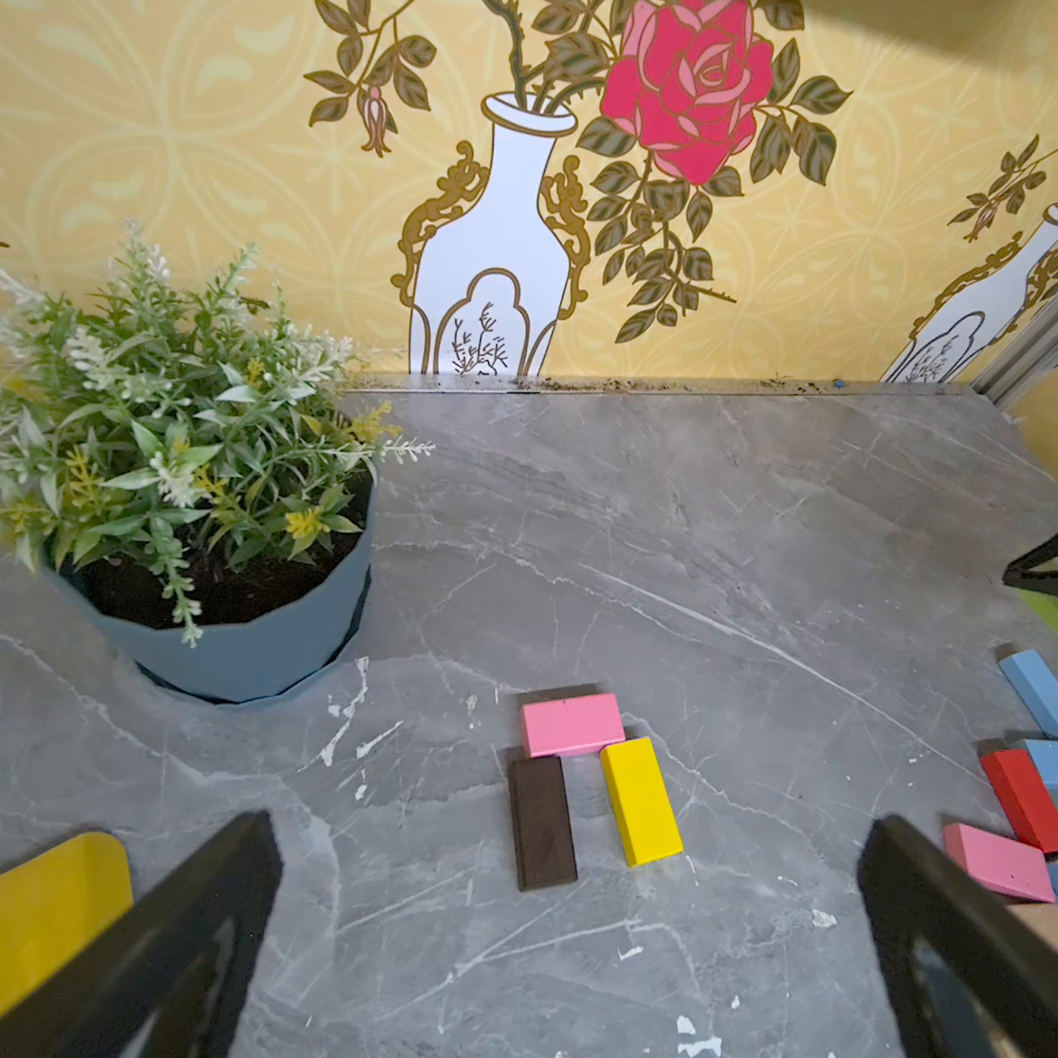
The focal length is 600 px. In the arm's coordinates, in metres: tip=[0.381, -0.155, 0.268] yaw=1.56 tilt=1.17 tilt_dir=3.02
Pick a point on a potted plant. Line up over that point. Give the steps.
Potted plant: pixel (242, 640)
Spot straight below the gripper: (424, 967)
Gap right in the picture ≈ -0.095 m
Gap up in the picture ≈ 0.093 m
Picture right, in the arm's axes = (cos(yaw), sin(yaw)) = (cos(1.56), sin(1.56)) = (0.011, 1.000)
Picture up, in the arm's axes = (-sin(yaw), cos(yaw)) = (-1.000, 0.011)
Move = gap right × picture right + gap up × picture up = -0.095 × (0.011, 1.000) + 0.093 × (-1.000, 0.011) = (-0.094, -0.094) m
Goal = tip + move = (0.381, -0.155) + (-0.094, -0.094) = (0.287, -0.249) m
Length of the move = √((-0.094)² + (-0.094)²) = 0.133 m
Lined up before moving (within 0.02 m)? 0.133 ≥ 0.02, so no
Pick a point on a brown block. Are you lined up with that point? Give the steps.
Brown block: pixel (541, 822)
Spot straight below the gripper: (424, 967)
Gap right in the picture ≈ 0.053 m
Gap up in the picture ≈ 0.060 m
Picture right, in the arm's axes = (cos(yaw), sin(yaw)) = (cos(1.56), sin(1.56)) = (0.011, 1.000)
Picture up, in the arm's axes = (-sin(yaw), cos(yaw)) = (-1.000, 0.011)
Move = gap right × picture right + gap up × picture up = 0.053 × (0.011, 1.000) + 0.060 × (-1.000, 0.011) = (-0.059, 0.054) m
Goal = tip + move = (0.381, -0.155) + (-0.059, 0.054) = (0.322, -0.101) m
Length of the move = √((-0.059)² + 0.054²) = 0.080 m
Lined up (within 0.02 m)? 0.080 ≥ 0.02, so no
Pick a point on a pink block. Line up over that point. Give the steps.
Pink block: pixel (571, 723)
Spot straight below the gripper: (424, 967)
Gap right in the picture ≈ 0.070 m
Gap up in the picture ≈ 0.112 m
Picture right, in the arm's axes = (cos(yaw), sin(yaw)) = (cos(1.56), sin(1.56)) = (0.011, 1.000)
Picture up, in the arm's axes = (-sin(yaw), cos(yaw)) = (-1.000, 0.011)
Move = gap right × picture right + gap up × picture up = 0.070 × (0.011, 1.000) + 0.112 × (-1.000, 0.011) = (-0.111, 0.071) m
Goal = tip + move = (0.381, -0.155) + (-0.111, 0.071) = (0.270, -0.084) m
Length of the move = √((-0.111)² + 0.071²) = 0.132 m
Lined up before moving (within 0.02 m)? 0.132 ≥ 0.02, so no
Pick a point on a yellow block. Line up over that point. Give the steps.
Yellow block: pixel (640, 802)
Spot straight below the gripper: (424, 967)
Gap right in the picture ≈ 0.110 m
Gap up in the picture ≈ 0.072 m
Picture right, in the arm's axes = (cos(yaw), sin(yaw)) = (cos(1.56), sin(1.56)) = (0.011, 1.000)
Picture up, in the arm's axes = (-sin(yaw), cos(yaw)) = (-1.000, 0.011)
Move = gap right × picture right + gap up × picture up = 0.110 × (0.011, 1.000) + 0.072 × (-1.000, 0.011) = (-0.071, 0.111) m
Goal = tip + move = (0.381, -0.155) + (-0.071, 0.111) = (0.310, -0.044) m
Length of the move = √((-0.071)² + 0.111²) = 0.132 m
Lined up before moving (within 0.02 m)? 0.132 ≥ 0.02, so no
